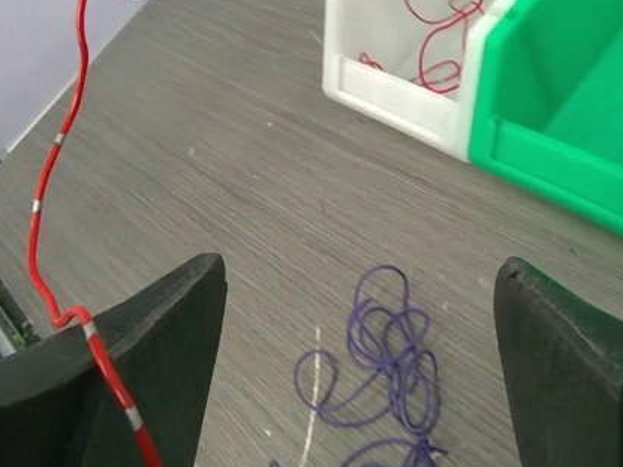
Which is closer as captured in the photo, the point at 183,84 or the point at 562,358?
the point at 562,358

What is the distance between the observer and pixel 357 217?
0.386 meters

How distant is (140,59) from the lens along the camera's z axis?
60.6 cm

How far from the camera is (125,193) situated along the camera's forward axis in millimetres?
515

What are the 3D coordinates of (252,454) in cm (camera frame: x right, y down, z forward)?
(-3.0, 11.4, 34.7)

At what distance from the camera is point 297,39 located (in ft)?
1.646

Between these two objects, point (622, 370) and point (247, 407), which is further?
point (247, 407)

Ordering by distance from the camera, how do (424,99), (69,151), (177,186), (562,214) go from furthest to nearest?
(69,151), (177,186), (424,99), (562,214)

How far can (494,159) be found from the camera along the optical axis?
31.5 cm

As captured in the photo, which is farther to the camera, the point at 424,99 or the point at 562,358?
the point at 424,99

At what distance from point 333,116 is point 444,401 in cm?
21.2

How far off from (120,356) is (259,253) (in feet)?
1.050

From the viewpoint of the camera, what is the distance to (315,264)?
38.5cm

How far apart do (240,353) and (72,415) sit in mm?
307

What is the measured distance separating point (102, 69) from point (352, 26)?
0.334 metres

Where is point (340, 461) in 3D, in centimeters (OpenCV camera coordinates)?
(1.5, 11.0, 31.9)

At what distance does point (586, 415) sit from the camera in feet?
0.283

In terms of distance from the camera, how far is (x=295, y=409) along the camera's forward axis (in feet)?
1.134

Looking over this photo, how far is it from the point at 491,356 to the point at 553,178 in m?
0.089

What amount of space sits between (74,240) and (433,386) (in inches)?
12.75

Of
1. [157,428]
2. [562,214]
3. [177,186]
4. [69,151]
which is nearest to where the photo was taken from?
[157,428]

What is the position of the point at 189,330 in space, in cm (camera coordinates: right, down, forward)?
(-2.2, 1.8, 12.4)

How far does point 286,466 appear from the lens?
334mm
